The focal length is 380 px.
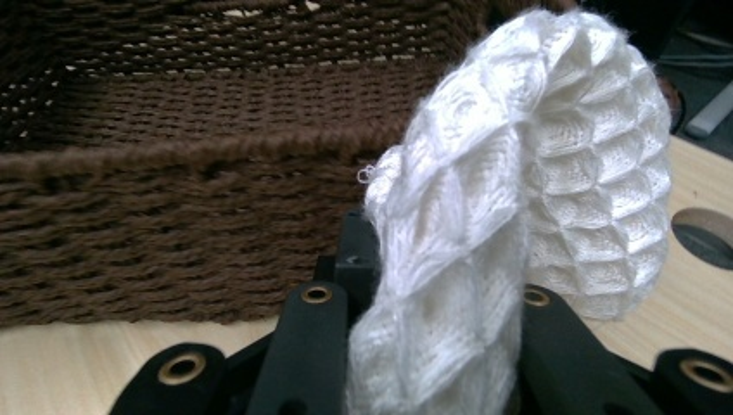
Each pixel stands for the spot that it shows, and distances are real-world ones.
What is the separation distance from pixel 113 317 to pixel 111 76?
0.275m

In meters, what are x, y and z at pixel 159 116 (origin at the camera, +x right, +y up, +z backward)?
(-0.180, 0.079, -0.326)

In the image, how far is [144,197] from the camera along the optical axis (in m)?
0.135

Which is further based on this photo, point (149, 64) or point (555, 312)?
point (149, 64)

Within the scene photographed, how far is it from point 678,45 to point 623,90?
7.290ft

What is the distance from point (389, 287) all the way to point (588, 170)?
2.40 inches

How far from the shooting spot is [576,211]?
0.310 feet

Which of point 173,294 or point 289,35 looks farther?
point 289,35

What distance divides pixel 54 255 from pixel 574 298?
19.1 centimetres

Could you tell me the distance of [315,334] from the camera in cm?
6.6

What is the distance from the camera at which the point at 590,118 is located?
0.084m

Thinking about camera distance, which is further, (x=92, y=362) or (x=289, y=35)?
(x=289, y=35)

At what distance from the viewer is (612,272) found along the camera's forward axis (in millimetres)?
97

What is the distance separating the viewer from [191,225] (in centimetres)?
15.0

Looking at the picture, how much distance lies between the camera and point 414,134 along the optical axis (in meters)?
0.066

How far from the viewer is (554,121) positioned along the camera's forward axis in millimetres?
85

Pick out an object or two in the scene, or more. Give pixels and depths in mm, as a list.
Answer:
- white waffle-knit cloth (519, 189): 60 mm

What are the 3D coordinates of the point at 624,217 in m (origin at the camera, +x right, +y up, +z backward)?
(0.064, -0.002, -0.092)
